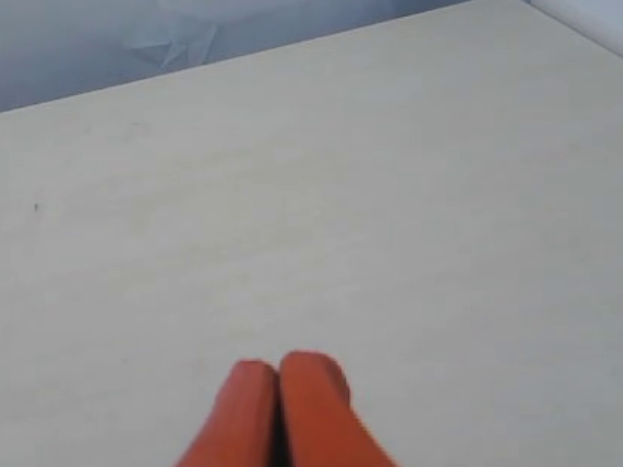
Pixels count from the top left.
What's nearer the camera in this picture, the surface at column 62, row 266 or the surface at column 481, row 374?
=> surface at column 481, row 374
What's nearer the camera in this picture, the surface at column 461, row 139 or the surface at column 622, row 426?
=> surface at column 622, row 426
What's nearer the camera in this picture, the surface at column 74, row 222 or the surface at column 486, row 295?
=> surface at column 486, row 295
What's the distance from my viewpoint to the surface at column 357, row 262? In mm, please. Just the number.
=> 424
